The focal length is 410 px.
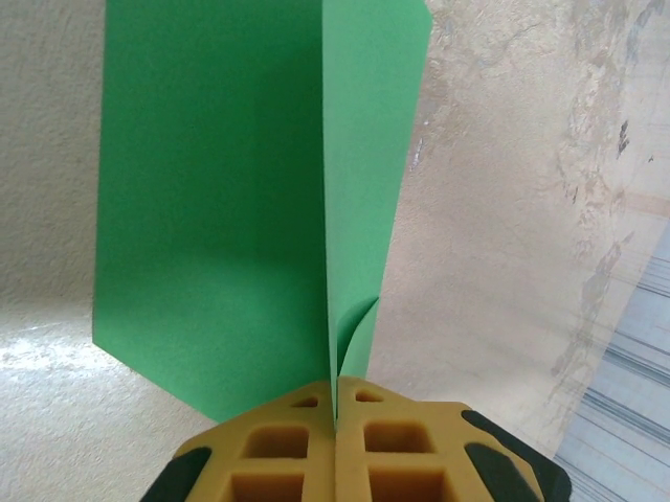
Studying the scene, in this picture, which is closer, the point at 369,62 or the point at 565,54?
the point at 369,62

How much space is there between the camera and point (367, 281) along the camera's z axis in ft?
0.517

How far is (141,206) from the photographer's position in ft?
0.309

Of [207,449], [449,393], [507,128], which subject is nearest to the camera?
[207,449]

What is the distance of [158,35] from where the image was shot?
0.277 ft

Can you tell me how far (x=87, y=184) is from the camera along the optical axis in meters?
0.087

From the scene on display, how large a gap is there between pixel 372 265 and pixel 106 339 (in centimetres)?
9.2

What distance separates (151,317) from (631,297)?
654 millimetres

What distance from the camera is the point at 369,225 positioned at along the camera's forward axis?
0.146 metres

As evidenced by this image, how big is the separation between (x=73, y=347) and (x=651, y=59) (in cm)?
37.7

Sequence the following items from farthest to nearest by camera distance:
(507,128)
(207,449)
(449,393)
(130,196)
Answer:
(449,393)
(507,128)
(130,196)
(207,449)

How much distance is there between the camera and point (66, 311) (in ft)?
0.304

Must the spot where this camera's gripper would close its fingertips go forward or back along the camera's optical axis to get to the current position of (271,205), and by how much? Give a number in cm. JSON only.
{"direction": "forward", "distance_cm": 2.0}

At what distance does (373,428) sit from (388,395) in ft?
0.037

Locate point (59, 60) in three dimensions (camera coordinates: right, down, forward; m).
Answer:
(-0.052, -0.036, 0.077)

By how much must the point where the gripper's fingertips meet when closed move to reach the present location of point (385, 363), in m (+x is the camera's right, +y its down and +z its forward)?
(0.025, 0.020, 0.097)

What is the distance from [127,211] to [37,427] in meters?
0.057

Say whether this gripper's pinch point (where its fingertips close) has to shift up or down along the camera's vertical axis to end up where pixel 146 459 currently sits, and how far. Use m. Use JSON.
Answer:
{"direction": "down", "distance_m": 0.029}

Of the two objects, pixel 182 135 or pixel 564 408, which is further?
pixel 564 408

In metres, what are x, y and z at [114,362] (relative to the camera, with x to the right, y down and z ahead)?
(-0.056, 0.029, 0.105)

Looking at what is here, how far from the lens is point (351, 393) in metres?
0.083

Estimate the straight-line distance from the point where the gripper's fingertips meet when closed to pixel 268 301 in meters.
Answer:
0.038

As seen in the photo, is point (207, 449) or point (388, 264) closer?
point (207, 449)

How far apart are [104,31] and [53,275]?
5.2 centimetres

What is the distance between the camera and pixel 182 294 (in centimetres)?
10.7

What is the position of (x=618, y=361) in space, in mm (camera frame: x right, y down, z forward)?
(411, 162, 577)

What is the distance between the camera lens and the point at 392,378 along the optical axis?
200 millimetres
